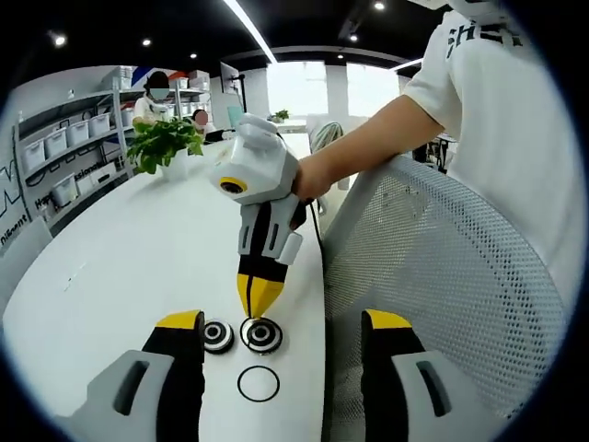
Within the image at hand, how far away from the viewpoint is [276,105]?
194.56 inches

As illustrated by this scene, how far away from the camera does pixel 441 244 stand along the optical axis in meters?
0.153

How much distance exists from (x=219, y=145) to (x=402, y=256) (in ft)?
5.672

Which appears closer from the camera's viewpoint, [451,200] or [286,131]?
[451,200]

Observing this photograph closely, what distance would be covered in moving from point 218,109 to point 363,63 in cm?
457.7

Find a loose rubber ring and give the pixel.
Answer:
[259,384]

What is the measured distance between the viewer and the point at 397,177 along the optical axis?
0.754 ft

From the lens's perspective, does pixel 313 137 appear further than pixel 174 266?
Yes

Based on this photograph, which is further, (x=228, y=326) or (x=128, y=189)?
(x=128, y=189)

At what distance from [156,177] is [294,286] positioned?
99.7cm

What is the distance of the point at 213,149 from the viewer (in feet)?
4.481

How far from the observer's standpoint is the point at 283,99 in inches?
191.09

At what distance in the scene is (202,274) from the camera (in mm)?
286

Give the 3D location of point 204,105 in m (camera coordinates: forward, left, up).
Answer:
(3.842, 2.122, 2.955)

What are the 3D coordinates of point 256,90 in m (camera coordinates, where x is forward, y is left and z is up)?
(4.734, 1.009, 3.967)

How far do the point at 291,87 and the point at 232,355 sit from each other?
609.2 centimetres

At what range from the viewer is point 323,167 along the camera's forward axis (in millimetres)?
230

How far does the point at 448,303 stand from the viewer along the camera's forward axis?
0.407 ft
